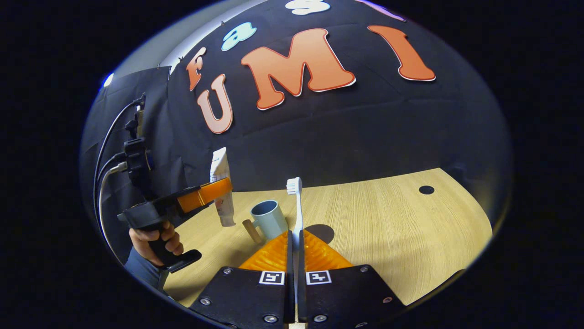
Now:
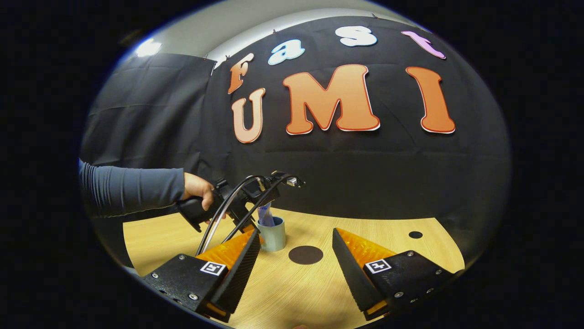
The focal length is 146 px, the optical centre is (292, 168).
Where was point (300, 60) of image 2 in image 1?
[254, 38]
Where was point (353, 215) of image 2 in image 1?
[355, 179]
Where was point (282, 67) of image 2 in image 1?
[236, 49]
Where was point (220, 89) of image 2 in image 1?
[181, 89]
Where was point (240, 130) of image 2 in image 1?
[212, 122]
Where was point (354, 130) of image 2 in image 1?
[330, 89]
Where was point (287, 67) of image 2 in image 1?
[242, 48]
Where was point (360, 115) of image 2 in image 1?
[332, 73]
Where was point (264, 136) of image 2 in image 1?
[237, 119]
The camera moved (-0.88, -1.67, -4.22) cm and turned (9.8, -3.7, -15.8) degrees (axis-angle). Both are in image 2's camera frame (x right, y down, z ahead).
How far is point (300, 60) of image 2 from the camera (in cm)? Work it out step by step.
In image 1: (254, 38)
Lens distortion: too large to triangulate
Depth ~ 48.8 cm
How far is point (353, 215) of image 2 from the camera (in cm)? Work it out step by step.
In image 1: (355, 179)
Lens distortion: too large to triangulate
Depth ~ 51.0 cm
